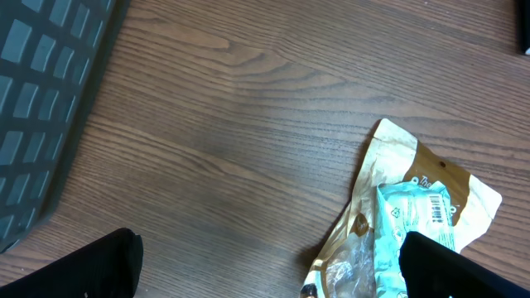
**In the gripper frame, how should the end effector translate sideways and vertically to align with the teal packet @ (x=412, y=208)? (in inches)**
Right: 5.1 in, down: 3.1 in

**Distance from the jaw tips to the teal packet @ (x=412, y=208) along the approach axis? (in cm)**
12.0 cm

